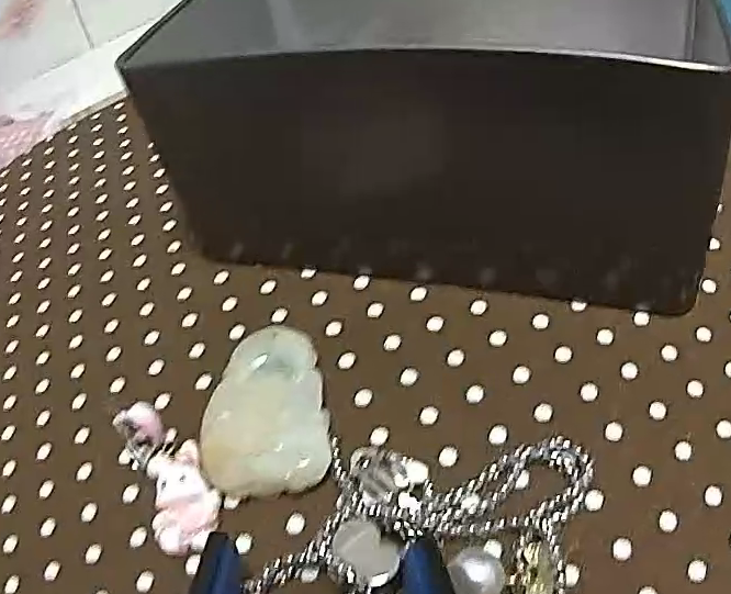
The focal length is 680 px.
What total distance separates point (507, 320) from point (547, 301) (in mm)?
12

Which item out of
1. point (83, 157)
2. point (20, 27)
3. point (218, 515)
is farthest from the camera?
point (20, 27)

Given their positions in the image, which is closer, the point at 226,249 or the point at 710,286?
the point at 710,286

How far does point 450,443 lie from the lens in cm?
14.7

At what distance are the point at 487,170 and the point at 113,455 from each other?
0.373 feet

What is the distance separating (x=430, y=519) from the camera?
0.433 ft

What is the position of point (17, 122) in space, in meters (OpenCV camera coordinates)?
(-0.604, -0.326, 1.059)

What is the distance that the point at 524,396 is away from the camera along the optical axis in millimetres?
152

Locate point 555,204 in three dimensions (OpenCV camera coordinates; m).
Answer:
(0.043, -0.021, 0.148)

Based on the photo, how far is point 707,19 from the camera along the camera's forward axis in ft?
0.458

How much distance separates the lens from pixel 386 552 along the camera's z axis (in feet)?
0.419

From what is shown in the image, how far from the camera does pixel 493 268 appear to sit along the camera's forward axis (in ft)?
0.556

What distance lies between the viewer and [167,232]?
0.719 feet

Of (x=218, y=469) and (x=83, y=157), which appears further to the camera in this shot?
(x=83, y=157)

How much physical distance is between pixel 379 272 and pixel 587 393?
65mm

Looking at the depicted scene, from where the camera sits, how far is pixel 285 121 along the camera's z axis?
0.504 feet

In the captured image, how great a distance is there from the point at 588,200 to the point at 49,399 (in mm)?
151

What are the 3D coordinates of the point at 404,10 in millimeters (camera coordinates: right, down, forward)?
(14, -98, 217)

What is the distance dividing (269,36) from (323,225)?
89 mm

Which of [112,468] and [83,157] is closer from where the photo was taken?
[112,468]

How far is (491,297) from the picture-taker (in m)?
0.175

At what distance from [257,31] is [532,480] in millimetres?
166

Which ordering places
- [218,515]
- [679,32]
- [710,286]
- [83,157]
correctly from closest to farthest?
1. [218,515]
2. [710,286]
3. [679,32]
4. [83,157]
